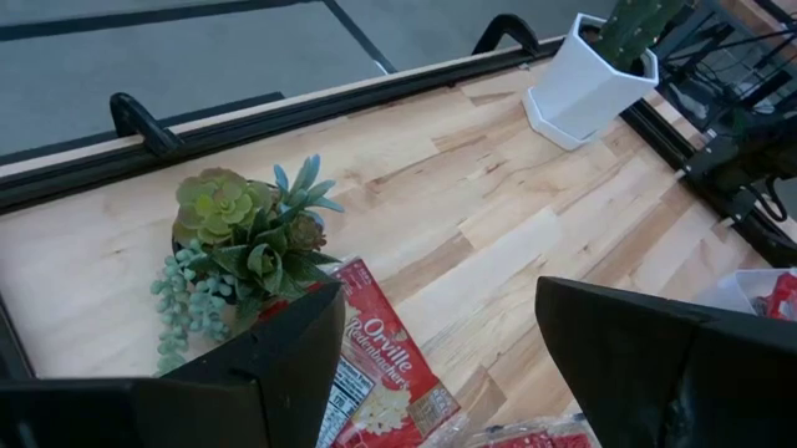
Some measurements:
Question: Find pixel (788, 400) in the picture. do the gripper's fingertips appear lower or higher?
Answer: Higher.

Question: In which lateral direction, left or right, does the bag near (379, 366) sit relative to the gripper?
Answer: Left.

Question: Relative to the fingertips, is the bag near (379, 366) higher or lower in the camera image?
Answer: Lower.

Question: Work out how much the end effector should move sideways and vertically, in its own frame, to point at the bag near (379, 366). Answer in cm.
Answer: 2.9cm left, then 16.2cm down.

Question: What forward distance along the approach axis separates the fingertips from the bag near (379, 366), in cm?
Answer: Approx. 17.2cm.

